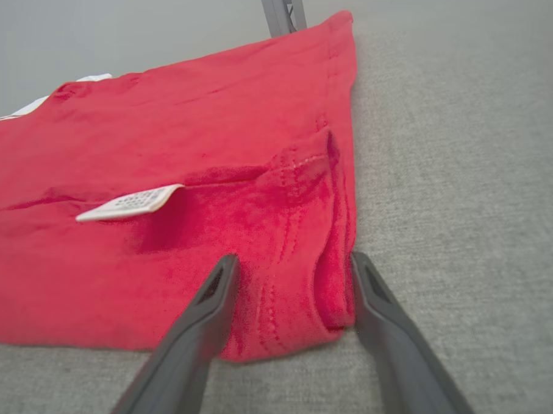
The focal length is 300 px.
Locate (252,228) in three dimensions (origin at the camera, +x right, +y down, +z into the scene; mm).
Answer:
(-10, 8, 116)

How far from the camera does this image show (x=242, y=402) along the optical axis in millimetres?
79

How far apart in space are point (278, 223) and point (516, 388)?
85mm

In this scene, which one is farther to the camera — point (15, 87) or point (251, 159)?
point (15, 87)

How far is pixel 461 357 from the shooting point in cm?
7.3

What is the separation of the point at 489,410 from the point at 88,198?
187 mm

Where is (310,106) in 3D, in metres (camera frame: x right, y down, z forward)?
(0.019, -0.056, 0.170)

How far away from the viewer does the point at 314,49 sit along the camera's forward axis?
22.3 cm

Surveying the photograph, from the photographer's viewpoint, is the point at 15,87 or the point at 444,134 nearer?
the point at 444,134

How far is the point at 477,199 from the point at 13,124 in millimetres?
375

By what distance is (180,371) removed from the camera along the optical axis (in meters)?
0.07

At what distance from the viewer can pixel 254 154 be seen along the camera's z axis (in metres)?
0.15

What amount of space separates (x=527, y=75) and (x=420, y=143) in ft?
0.25

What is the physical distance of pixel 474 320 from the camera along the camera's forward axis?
0.253ft

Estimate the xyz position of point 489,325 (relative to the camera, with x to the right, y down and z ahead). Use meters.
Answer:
(0.058, 0.032, 0.076)

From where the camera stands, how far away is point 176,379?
6.3 cm

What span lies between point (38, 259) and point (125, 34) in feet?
2.04

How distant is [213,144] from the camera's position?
0.17 meters

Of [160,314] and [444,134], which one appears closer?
[160,314]

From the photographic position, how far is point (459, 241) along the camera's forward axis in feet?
0.31

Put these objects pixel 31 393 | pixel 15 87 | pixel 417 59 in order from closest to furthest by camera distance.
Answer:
pixel 31 393 < pixel 417 59 < pixel 15 87

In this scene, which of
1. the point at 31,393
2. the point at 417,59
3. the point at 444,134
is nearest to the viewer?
the point at 31,393

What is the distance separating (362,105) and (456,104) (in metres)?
0.04
